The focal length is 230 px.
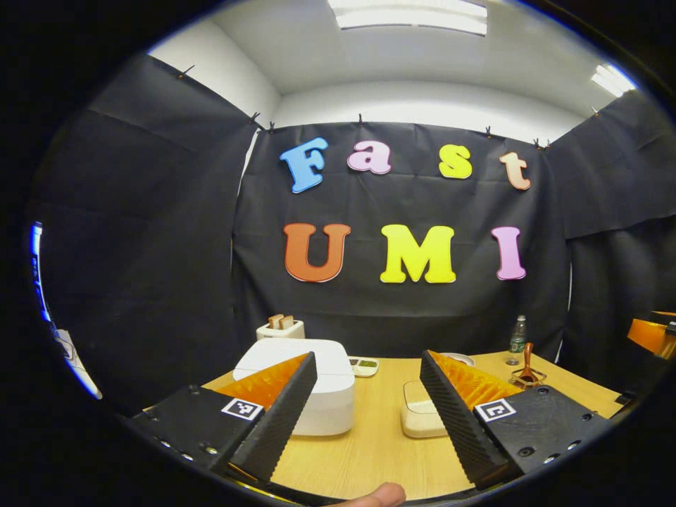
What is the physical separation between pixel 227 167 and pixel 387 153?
2.633 ft

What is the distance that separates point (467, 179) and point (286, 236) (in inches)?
36.40

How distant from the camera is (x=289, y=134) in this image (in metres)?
1.138

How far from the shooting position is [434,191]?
94.0 cm

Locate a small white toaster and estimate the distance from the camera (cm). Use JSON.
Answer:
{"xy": [279, 327], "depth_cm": 72.9}

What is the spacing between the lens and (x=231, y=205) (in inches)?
38.89

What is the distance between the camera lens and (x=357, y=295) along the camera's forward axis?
937mm

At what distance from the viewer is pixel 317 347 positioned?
1.606 feet

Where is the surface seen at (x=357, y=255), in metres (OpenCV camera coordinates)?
(0.083, 0.009, 0.971)

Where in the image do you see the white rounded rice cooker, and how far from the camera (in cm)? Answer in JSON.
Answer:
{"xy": [333, 394], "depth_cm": 29.5}

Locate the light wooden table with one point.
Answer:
[372,458]

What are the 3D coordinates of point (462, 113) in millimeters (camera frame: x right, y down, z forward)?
(741, -1040, 1006)

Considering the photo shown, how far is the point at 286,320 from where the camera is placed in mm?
760

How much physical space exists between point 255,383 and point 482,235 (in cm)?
103.8

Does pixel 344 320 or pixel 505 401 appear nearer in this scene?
pixel 505 401

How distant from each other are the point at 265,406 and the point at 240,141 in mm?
1266

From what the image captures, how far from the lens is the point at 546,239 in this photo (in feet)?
2.337

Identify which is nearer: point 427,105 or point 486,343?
point 486,343

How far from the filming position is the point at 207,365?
0.748 metres

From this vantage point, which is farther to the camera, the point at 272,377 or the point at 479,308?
the point at 479,308
